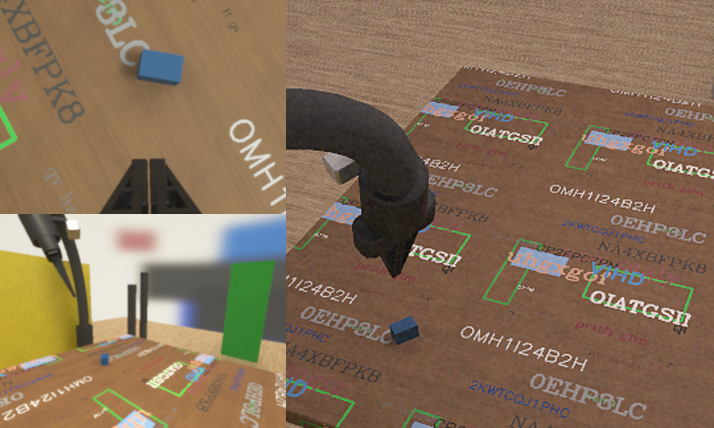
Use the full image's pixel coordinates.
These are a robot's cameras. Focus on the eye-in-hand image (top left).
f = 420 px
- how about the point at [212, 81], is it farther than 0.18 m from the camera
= yes
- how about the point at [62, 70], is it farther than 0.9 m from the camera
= no
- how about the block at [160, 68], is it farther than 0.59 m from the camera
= no
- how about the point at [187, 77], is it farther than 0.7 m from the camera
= no
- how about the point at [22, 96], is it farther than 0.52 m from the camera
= no
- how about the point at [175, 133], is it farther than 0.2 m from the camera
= yes
